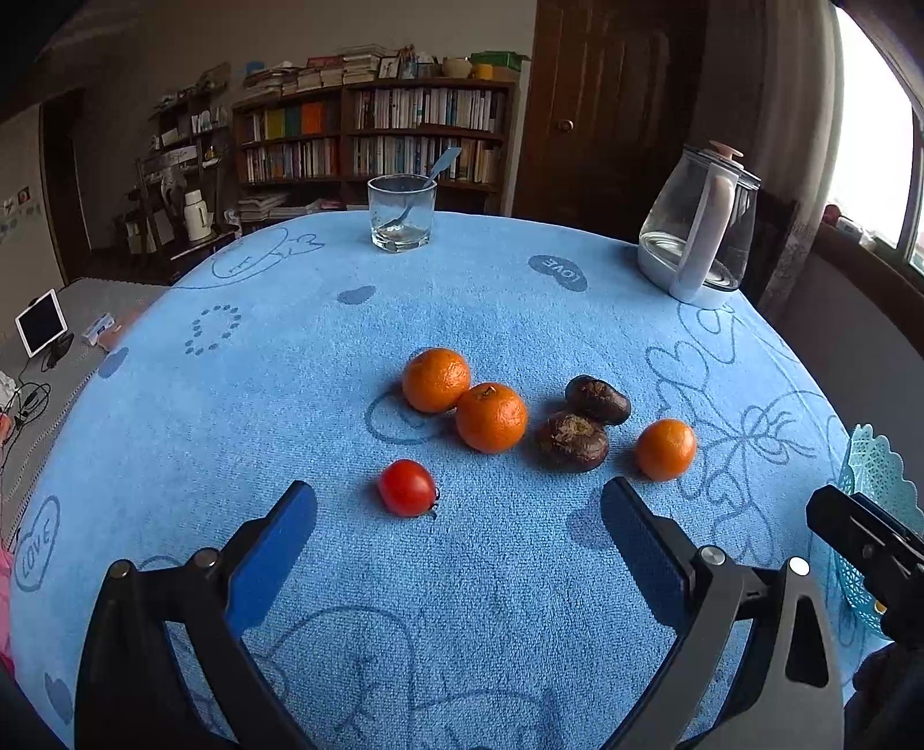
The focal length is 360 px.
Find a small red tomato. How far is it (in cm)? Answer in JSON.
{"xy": [409, 493], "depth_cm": 15.2}
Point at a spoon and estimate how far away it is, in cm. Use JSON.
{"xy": [450, 154], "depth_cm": 28.7}
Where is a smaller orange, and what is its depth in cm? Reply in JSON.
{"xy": [665, 449], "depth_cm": 17.3}
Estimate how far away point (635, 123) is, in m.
1.228
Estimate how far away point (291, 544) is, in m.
0.088
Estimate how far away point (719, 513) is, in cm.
16.7
